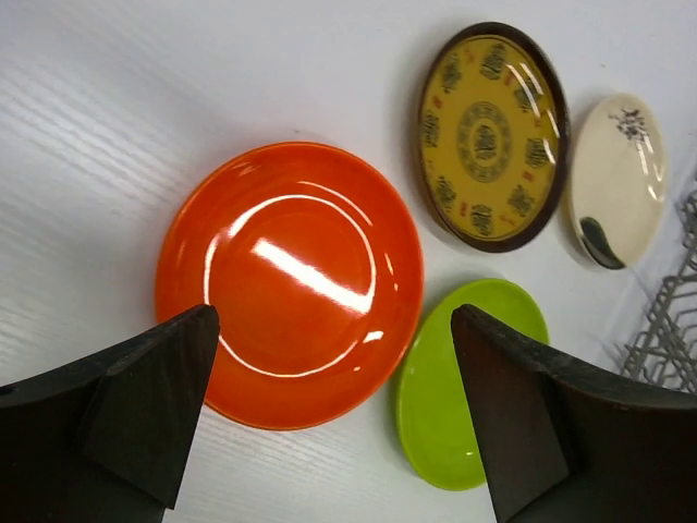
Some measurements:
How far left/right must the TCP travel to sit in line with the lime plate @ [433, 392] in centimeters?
right: 6.1 cm
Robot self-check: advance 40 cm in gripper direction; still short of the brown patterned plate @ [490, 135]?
nope
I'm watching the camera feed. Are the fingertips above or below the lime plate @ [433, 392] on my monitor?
above
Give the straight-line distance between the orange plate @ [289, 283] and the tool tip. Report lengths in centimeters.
8.2 cm
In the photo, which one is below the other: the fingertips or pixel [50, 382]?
pixel [50, 382]
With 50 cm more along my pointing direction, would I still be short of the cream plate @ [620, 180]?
nope
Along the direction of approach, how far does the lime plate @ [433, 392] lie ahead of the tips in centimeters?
3.3 cm
